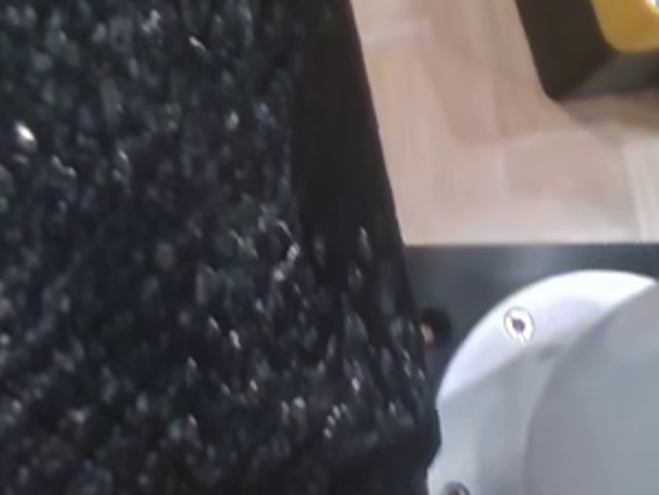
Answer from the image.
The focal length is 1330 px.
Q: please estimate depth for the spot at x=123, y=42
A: 10.8 in.
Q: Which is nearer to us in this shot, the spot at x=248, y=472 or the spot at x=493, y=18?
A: The spot at x=248, y=472.
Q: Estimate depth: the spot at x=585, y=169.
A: 16.2 in.
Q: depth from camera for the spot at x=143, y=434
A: 9.7 in.
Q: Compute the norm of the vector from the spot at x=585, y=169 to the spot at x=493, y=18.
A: 2.1 in.
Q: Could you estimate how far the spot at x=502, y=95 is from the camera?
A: 16.1 in.
